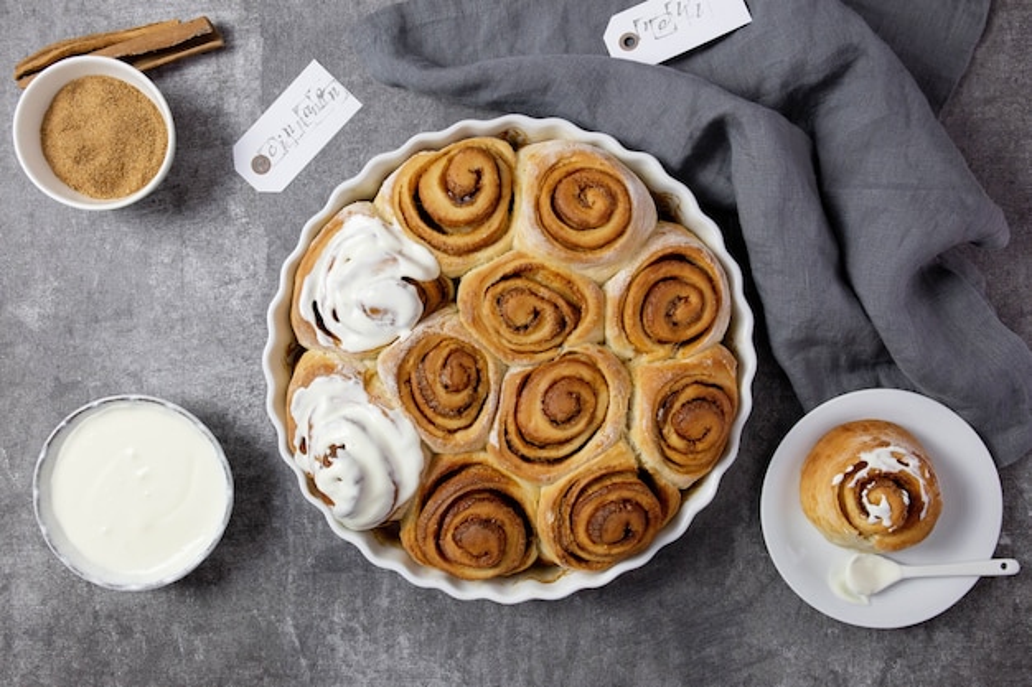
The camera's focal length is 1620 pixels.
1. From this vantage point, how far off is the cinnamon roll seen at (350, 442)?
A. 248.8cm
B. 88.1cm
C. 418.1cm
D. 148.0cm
B. 88.1cm
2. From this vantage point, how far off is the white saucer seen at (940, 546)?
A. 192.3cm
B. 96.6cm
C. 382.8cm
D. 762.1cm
B. 96.6cm
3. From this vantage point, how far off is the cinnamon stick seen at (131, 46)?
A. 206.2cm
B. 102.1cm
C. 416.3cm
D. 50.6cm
B. 102.1cm
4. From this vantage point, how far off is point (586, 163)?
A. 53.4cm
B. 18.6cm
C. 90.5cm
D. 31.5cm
C. 90.5cm
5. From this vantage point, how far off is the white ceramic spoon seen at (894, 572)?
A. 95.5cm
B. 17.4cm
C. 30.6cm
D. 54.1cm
A. 95.5cm
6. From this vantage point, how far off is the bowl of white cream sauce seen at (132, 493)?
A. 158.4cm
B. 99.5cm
B. 99.5cm
